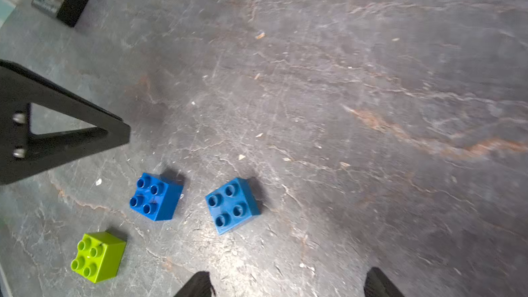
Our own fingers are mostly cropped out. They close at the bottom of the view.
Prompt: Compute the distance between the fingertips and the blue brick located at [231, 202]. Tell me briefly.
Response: Approximately 9.5 centimetres.

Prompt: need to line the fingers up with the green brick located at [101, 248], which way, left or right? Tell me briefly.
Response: My answer: left.

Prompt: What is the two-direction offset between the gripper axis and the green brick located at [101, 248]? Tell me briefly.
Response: Shift 16.6 centimetres left and 6.7 centimetres down.

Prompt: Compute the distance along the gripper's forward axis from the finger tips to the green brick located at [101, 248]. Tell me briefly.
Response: The green brick located at [101, 248] is 8.5 centimetres ahead.

